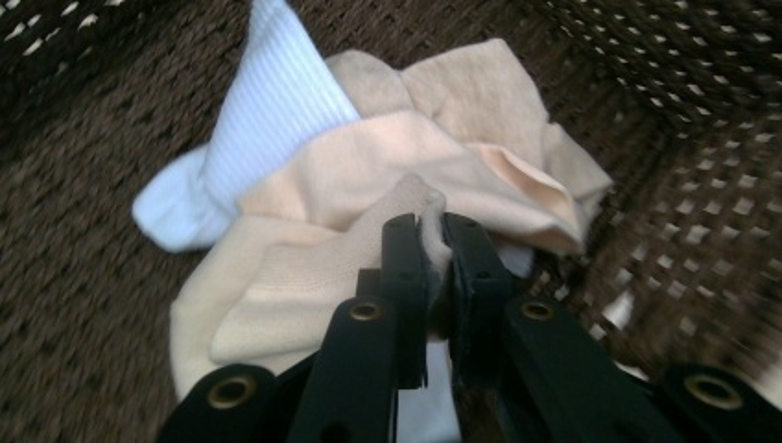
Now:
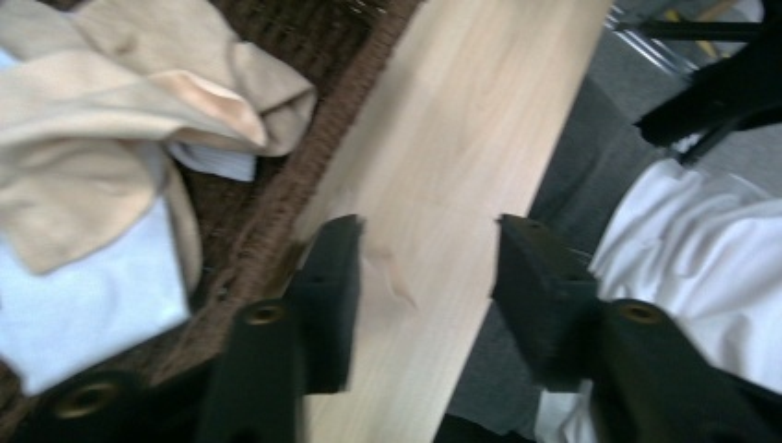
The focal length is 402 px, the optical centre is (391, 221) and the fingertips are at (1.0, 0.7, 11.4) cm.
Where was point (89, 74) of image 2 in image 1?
[421, 139]
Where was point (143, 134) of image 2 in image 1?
[510, 226]
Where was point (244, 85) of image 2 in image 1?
[549, 171]
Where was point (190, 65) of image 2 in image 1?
[504, 141]
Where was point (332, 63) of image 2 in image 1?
[618, 156]
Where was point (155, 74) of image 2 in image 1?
[466, 145]
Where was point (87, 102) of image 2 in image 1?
[437, 174]
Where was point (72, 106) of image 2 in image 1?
[428, 177]
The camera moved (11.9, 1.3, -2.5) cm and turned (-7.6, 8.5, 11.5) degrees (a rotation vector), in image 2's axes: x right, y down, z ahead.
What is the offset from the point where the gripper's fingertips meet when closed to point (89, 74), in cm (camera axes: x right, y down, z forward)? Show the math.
In image 1: (421, 139)
Lens distortion: small
Without the rotation = (421, 139) rotated by (7.6, -8.5, -11.5) degrees = (338, 83)
Disparity in x = 338 − 89 = 249 px
Pixels from centre = 338 − 391 = -53 px
Depth = (focal length × move right − pixels from centre × move ahead) / disparity = (402 × 11.9 − (-53) × (-2.5)) / 249 = (4783.8 − 132.5) / 249 = 4651.3 / 249 = 18.7 cm
Right of the camera ≈ -14.2 cm
Down from the camera ≈ -6.9 cm
Offset = (right, down, depth) − fingertips = (-14.2, -6.9, 18.7) − (1.0, 0.7, 11.4) = (-15.2, -7.6, 7.3) cm
Between the fingers? no
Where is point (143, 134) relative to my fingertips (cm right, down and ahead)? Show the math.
In image 1: (510, 226)
Lens distortion: small
Without the rotation = (510, 226) rotated by (7.6, -8.5, -11.5) degrees = (442, 156)
Disparity in x = 442 − 143 = 299 px
Pixels from centre = 442 − 391 = 51 px
Depth = (focal length × move right − pixels from centre × move ahead) / disparity = (402 × 11.9 − 51 × (-2.5)) / 299 = (4783.8 − (-127.5)) / 299 = 4911.3 / 299 = 16.4 cm
Right of the camera = (x − centre x) × depth / focal length = (143 − 391) × 16.4 / 402 = -10.1 cm
Down from the camera = (y − centre y) × depth / focal length = (134 − 221) × 16.4 / 402 = -3.5 cm
Offset = (right, down, depth) − fingertips = (-10.1, -3.5, 16.4) − (1.0, 0.7, 11.4) = (-11.1, -4.2, 5.0) cm
Between the fingers? no
